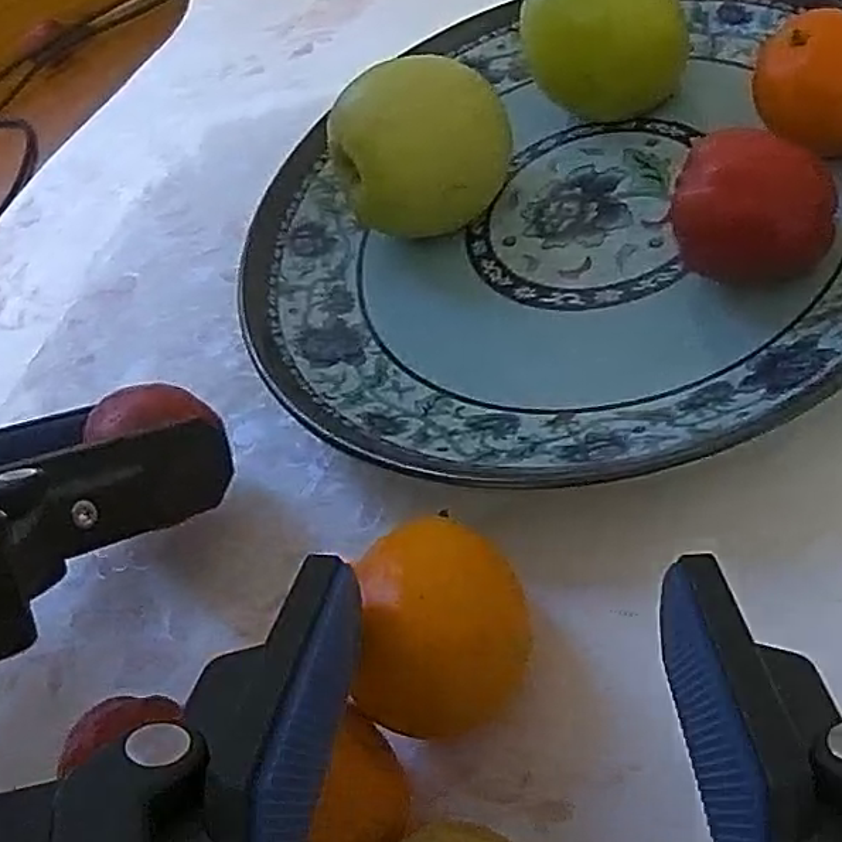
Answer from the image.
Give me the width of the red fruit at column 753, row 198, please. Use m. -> 0.032 m or so.
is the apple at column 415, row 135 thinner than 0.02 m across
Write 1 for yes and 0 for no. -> 0
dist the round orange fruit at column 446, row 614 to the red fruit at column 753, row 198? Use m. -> Just about 0.094 m.
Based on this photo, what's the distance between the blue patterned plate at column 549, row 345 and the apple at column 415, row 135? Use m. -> Estimated: 0.056 m.
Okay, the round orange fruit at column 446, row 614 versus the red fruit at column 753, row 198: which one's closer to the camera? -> The round orange fruit is closest.
